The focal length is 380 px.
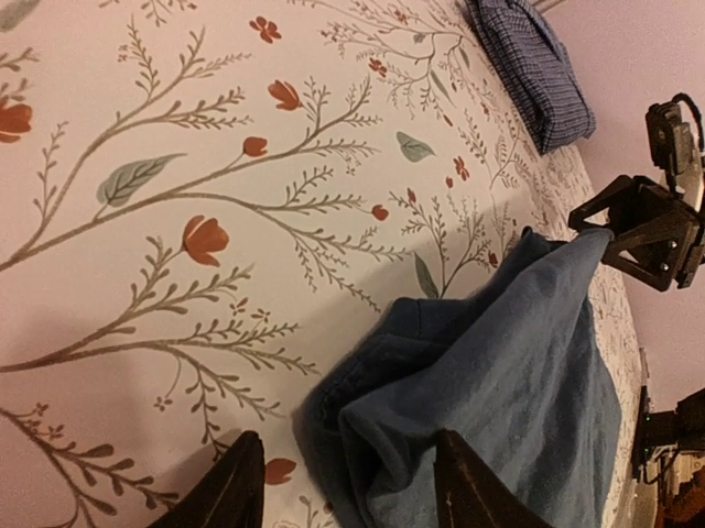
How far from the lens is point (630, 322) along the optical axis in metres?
0.543

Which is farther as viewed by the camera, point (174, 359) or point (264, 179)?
point (264, 179)

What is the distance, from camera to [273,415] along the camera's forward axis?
0.107 metres

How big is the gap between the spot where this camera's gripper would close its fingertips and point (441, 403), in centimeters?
3.1

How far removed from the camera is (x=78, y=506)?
0.063m

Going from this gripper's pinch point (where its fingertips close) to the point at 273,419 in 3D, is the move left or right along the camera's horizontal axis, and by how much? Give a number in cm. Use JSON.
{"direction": "left", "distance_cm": 2.3}

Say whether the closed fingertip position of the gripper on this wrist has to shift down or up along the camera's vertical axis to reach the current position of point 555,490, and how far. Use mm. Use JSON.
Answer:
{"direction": "down", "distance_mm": 62}

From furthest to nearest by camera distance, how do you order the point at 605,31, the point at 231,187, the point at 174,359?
the point at 605,31, the point at 231,187, the point at 174,359

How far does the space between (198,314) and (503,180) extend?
245 mm

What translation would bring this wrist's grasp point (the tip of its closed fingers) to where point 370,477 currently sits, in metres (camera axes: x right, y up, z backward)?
(0.006, -0.016, -0.010)

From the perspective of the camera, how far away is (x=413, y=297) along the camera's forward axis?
16.2 cm

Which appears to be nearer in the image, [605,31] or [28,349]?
[28,349]

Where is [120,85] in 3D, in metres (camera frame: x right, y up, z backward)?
(-0.075, 0.057, -0.099)

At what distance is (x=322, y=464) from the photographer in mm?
110

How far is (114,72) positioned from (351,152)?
0.103 metres

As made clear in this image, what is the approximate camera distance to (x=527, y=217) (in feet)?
0.919

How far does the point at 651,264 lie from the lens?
0.237 meters

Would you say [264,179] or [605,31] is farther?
[605,31]

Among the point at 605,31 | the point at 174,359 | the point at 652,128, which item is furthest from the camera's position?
the point at 605,31

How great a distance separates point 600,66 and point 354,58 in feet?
2.053

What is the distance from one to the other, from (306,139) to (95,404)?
0.120 metres

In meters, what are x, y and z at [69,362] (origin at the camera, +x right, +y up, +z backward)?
(-0.070, -0.026, -0.074)

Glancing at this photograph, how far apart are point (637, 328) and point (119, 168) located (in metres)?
0.876

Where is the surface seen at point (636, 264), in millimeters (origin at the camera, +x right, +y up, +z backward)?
(227, -4, -238)

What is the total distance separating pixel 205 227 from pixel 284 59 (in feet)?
0.300

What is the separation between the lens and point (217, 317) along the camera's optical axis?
4.11 inches

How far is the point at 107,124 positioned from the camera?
9.4 centimetres
